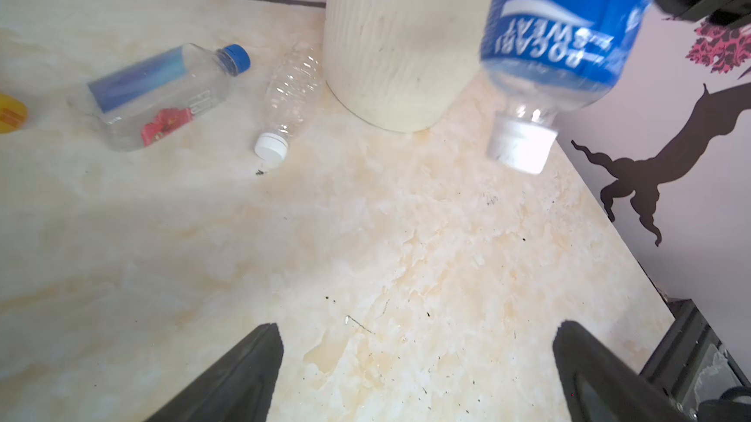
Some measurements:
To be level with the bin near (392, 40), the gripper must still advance 11.4 inches.
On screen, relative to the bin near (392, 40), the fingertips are lower.
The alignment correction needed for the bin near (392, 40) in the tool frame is 1.0 inches left and 2.7 inches up.
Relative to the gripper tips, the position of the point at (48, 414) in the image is lower.
